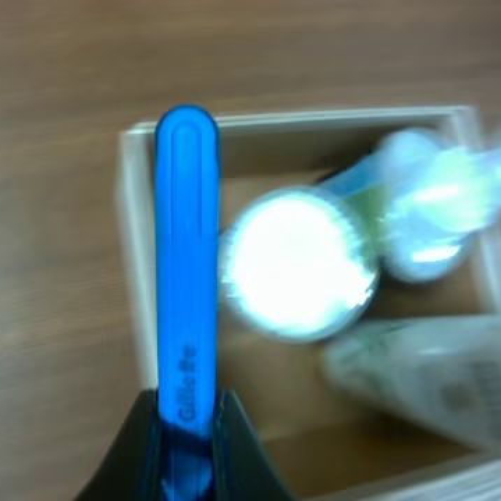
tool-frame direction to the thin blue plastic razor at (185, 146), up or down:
up
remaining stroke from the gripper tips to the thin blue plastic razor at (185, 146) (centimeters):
0.5
